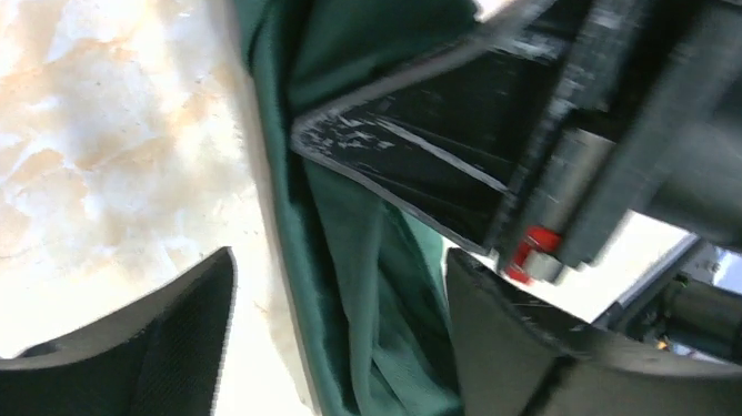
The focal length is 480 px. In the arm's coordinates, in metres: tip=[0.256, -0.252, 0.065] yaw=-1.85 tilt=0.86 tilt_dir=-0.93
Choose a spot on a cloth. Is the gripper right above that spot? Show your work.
Cloth: pixel (350, 265)
Going straight down, the gripper lands at: (264, 224)
Error right in the image: about 0.028 m
Error up in the image: about -0.017 m
Image right, in the arm's axes = (cos(yaw), sin(yaw)) = (cos(-1.85), sin(-1.85)) = (-0.276, -0.961)
Image up, in the arm's axes = (-sin(yaw), cos(yaw)) = (0.961, -0.276)
Move = error right * image right + error up * image up = 0.028 * (-0.276, -0.961) + (-0.017) * (0.961, -0.276) = (-0.024, -0.022) m
Target = tip + move = (0.256, -0.252) + (-0.024, -0.022) = (0.232, -0.274) m
Distance to move = sqrt((-0.024)^2 + (-0.022)^2) = 0.033 m
Lined up (within 0.02 m)? 0.033 >= 0.02, so no
